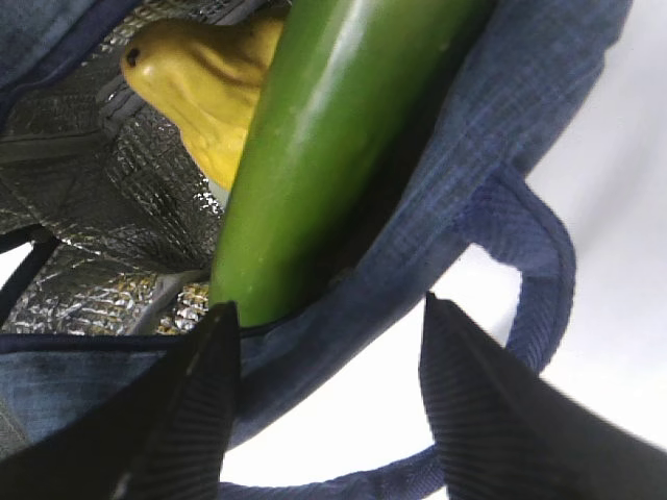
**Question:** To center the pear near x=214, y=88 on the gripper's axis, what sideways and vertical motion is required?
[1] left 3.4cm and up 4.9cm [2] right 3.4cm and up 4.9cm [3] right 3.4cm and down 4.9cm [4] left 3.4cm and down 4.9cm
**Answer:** 1

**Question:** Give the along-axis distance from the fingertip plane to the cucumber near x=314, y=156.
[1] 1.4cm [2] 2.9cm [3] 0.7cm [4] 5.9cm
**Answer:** 2

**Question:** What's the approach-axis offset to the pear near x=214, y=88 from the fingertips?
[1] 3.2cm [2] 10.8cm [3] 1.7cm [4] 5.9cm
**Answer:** 4

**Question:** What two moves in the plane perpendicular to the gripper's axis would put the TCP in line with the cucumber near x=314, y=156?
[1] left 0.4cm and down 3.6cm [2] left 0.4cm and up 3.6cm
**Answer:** 2

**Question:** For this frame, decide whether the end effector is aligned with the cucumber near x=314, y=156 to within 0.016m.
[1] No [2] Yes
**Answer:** 1

